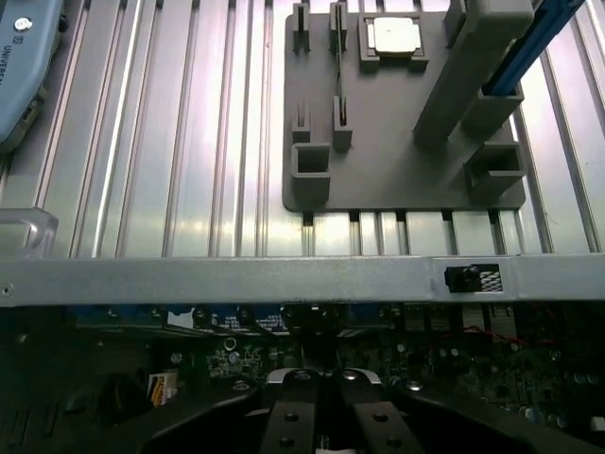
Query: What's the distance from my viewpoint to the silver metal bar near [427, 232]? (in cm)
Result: Around 31 cm.
